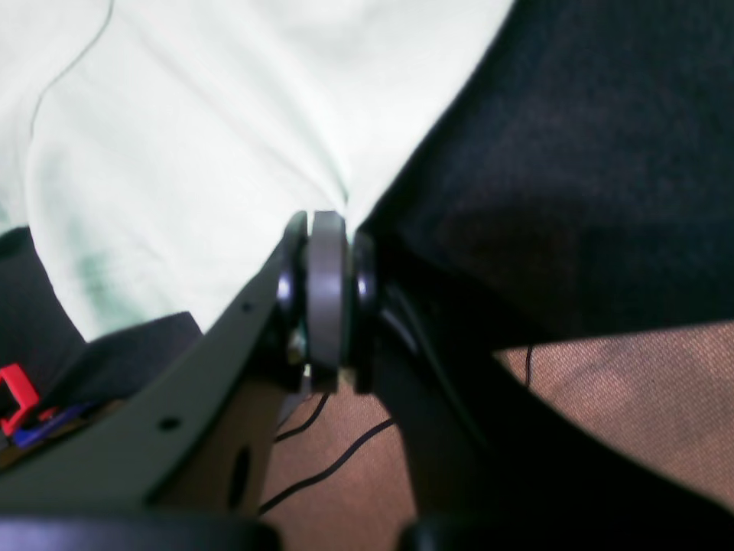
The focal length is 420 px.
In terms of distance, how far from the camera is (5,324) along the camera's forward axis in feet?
0.702

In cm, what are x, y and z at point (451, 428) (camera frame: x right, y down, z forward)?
(1.2, 2.2, 6.2)

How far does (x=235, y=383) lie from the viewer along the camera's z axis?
6.4 cm

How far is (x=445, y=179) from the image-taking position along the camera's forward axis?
102 millimetres

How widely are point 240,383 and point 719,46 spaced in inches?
4.06

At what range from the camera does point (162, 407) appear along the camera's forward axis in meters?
0.058

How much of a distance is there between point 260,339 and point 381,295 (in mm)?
28

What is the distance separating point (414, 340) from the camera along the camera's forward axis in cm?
7.6

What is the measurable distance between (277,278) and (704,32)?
92 millimetres

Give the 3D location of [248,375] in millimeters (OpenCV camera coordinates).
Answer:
(-20, 16, 67)

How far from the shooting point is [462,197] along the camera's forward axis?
0.339 feet

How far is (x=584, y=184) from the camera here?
0.094 metres

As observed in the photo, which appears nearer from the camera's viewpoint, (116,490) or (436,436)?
(116,490)

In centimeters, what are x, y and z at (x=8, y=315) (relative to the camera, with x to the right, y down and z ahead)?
(-19.2, 2.2, 21.0)

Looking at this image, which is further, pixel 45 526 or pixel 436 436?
pixel 436 436

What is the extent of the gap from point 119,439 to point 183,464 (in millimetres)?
11

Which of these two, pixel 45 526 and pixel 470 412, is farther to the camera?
pixel 470 412

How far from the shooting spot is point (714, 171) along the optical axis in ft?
0.279

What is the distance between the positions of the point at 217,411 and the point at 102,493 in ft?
0.056

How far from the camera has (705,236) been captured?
0.293 ft

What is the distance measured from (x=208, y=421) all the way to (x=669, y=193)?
96mm
